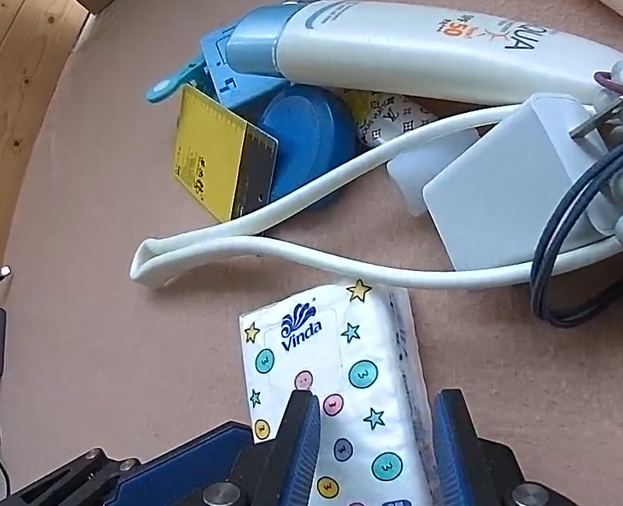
What distance separates the spot at pixel (476, 269) from the camera? Answer in a sentence.

The spot at pixel (476, 269) sits 11.4cm from the camera.

Report the depth value at the spot at pixel (75, 67). Answer in a sentence.

The camera depth at the spot at pixel (75, 67) is 46.0cm.

Estimate how far from the lens the spot at pixel (526, 230) is. Answer in a sentence.

The camera's distance to the spot at pixel (526, 230) comes out to 9.9cm.

whether the spot at pixel (227, 130) is farther from the viewer than the spot at pixel (336, 375)

Yes

What's the camera depth reading for the spot at pixel (501, 368)? Answer in a sentence.

The depth of the spot at pixel (501, 368) is 12.6cm.

